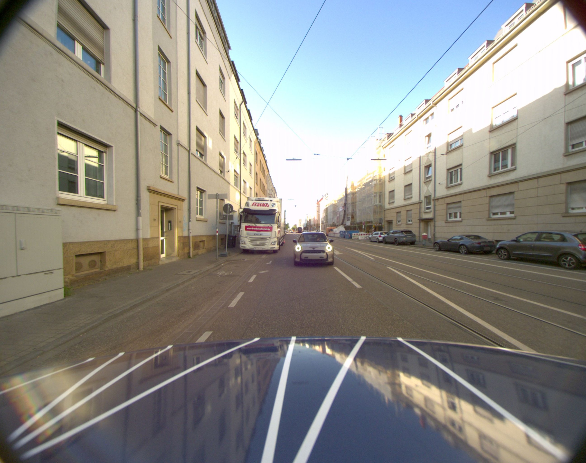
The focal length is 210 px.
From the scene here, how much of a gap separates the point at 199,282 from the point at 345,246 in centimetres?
1455

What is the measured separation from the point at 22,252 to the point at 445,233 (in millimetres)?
24974

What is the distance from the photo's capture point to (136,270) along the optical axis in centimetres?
684

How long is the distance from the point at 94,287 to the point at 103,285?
0.22 metres

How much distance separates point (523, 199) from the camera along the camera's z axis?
13026mm

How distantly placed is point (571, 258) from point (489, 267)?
2.75 m

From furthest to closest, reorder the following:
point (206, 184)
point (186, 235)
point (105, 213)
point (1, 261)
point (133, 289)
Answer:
point (206, 184), point (186, 235), point (105, 213), point (133, 289), point (1, 261)

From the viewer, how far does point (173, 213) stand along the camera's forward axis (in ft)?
30.2

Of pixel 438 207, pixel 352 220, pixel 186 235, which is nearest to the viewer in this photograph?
pixel 186 235

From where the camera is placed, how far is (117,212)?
6203 mm

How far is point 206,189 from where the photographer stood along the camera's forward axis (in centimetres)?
1281

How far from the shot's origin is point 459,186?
58.9 ft

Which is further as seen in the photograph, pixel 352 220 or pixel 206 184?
pixel 352 220

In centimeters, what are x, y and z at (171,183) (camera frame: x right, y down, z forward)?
(-540, -222, 906)

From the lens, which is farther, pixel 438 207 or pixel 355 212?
pixel 355 212

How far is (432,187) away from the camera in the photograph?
70.4 feet

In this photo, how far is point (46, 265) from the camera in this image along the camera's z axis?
392cm

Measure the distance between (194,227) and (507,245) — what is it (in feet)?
53.5

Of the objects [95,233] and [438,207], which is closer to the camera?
[95,233]

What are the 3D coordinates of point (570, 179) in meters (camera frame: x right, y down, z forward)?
(14.59, -2.85, 10.88)

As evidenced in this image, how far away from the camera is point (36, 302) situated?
378 cm

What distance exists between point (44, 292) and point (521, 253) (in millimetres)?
16723

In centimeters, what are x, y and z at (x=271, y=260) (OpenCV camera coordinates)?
(-123, 145, 1118)
